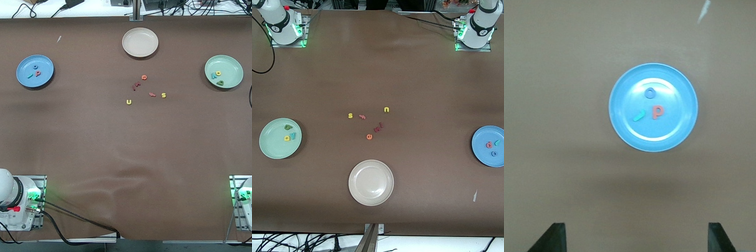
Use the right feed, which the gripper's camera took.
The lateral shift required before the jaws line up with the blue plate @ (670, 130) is 5.1 cm right.
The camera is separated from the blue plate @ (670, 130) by 56.1 cm.
